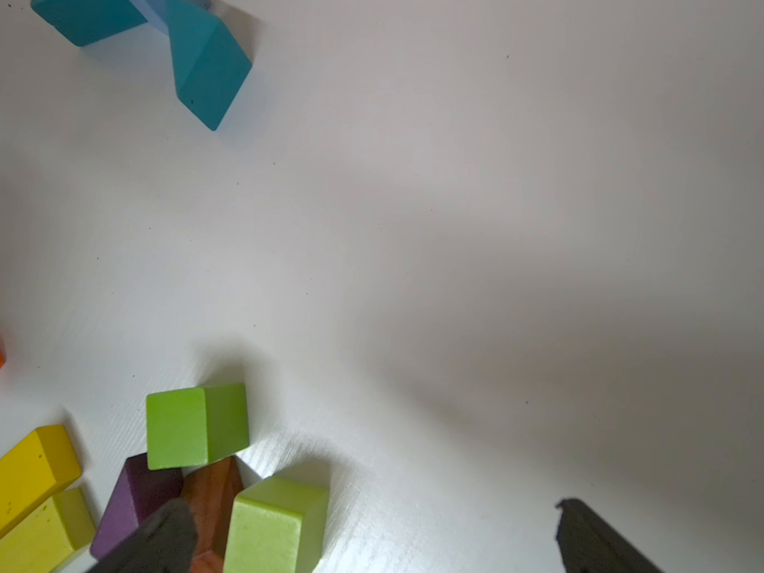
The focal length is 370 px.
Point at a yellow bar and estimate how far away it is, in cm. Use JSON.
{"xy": [19, 563], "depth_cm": 18.6}
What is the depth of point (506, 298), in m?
0.16
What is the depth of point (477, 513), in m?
0.15
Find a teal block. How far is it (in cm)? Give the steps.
Position in the image: (210, 62)
Opposite edges: (172, 64), (245, 53)
Size in pixels = sqrt((245 - 172)^2 + (64 - 53)^2) = 74 px
Physical size: about 3.6 cm
Distance from the camera = focal length * physical size / size in pixels = 370 * 3.6 / 74 = 18.0 cm
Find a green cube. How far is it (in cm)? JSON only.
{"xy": [273, 552], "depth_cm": 14.1}
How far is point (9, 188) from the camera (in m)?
0.23
